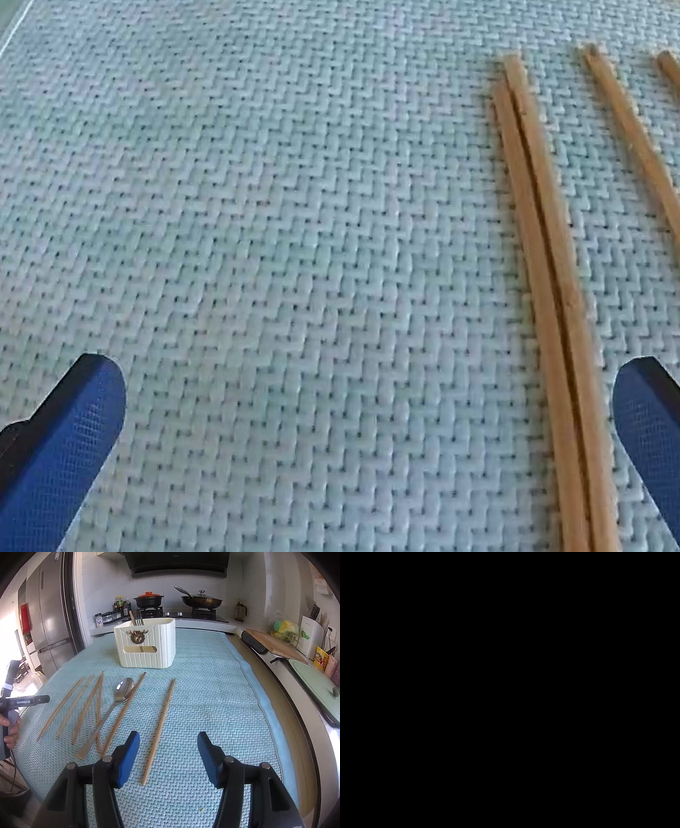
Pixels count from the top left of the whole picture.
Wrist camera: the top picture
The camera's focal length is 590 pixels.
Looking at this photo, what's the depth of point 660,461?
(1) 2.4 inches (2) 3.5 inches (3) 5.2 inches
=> (2)
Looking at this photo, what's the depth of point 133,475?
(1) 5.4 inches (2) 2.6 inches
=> (1)
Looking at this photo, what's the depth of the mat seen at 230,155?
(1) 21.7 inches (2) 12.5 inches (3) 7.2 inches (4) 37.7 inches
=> (3)
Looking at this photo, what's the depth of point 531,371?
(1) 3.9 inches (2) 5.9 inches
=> (2)
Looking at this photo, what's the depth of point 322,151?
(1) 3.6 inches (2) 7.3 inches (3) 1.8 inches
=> (2)
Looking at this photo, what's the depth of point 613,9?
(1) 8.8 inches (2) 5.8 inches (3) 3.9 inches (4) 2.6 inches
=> (1)
